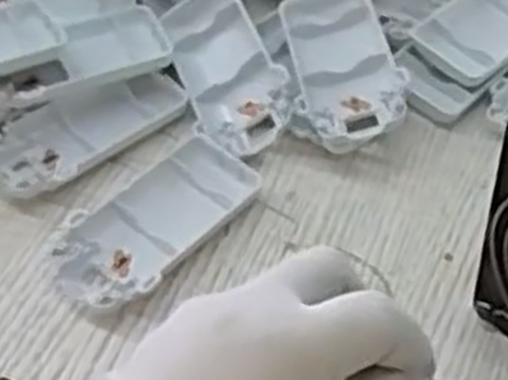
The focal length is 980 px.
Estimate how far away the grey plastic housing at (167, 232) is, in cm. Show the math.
Endpoints: (58, 290), (249, 166)
Physical span ≈ 10.3 cm
Apparent span = √((249 - 58)² + (290 - 166)²) = 228 px
Depth = focal length · physical span / apparent span = 980 · 10.3 / 228 = 44.3 cm
